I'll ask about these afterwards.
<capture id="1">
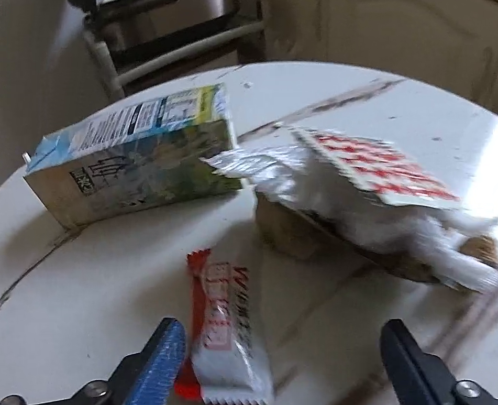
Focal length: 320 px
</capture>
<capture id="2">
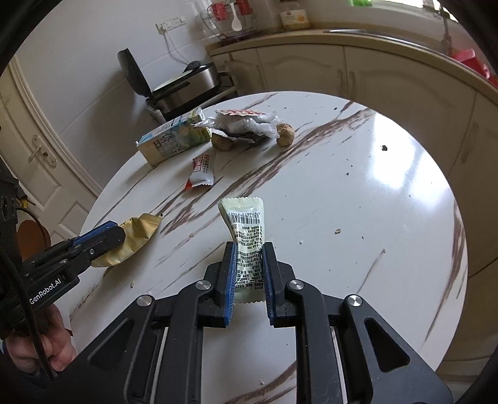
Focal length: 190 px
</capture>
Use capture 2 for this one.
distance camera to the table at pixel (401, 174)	155 mm
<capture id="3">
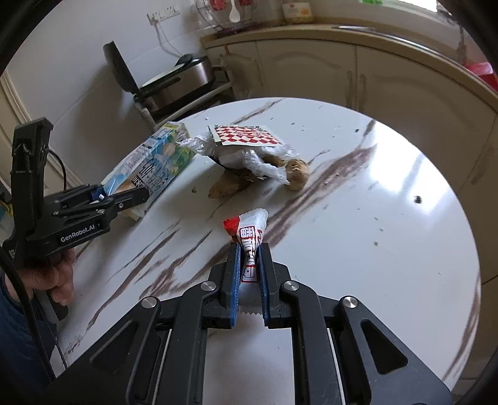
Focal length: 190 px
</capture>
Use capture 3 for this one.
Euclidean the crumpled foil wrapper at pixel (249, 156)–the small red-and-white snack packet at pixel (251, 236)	66 mm
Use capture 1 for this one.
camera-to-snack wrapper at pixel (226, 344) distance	115 mm
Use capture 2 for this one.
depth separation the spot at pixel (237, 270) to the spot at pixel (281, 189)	82 mm
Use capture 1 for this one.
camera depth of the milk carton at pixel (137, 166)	161 mm
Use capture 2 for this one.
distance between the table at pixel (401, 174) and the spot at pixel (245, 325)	209 mm
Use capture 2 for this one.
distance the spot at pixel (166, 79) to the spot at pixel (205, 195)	1087 mm
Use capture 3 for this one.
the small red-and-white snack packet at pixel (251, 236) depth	120 mm
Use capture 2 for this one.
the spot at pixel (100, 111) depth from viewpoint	760 mm
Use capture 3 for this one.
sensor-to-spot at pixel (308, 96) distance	625 mm
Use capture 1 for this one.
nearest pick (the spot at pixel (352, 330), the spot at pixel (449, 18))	The spot at pixel (352, 330)
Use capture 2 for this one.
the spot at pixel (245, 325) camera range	122 mm
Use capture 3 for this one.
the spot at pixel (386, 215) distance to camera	135 mm
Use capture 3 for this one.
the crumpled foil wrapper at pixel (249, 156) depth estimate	151 mm
